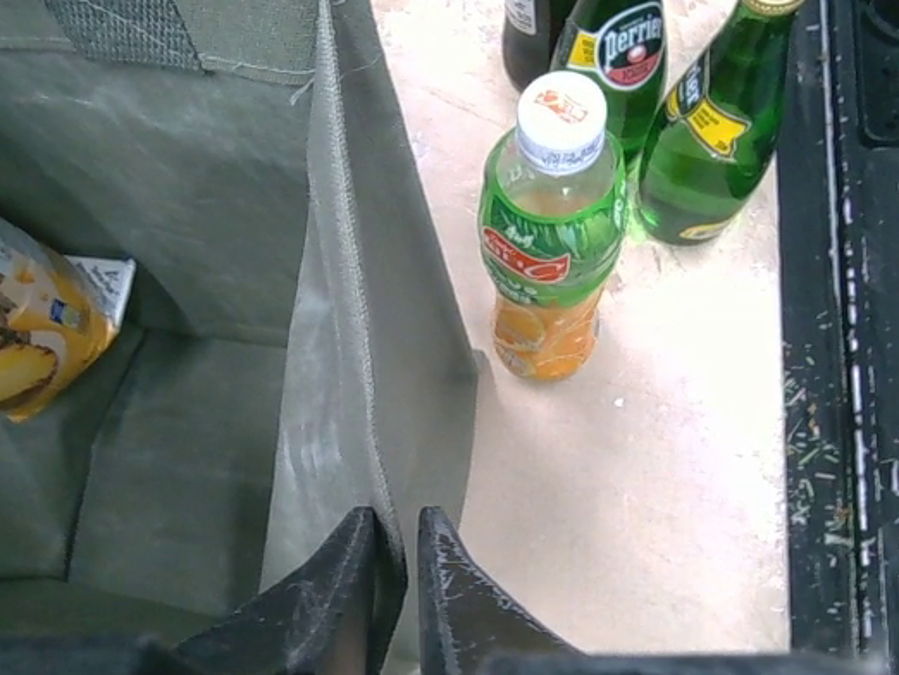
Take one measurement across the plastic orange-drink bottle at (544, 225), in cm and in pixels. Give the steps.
Real size ≈ 5.6 cm
Edge pixels: (479, 225), (622, 225)
Size in pixels = 622 - 479 = 143 px
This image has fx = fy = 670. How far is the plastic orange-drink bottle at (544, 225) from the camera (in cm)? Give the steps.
Distance from the camera = focal length · real size / size in pixels = 670 · 5.6 / 143 = 26.2 cm
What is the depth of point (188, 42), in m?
0.187
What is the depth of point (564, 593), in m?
0.395
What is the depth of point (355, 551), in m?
0.114
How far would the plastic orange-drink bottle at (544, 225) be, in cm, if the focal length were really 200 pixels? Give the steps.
Distance from the camera = focal length · real size / size in pixels = 200 · 5.6 / 143 = 7.8 cm
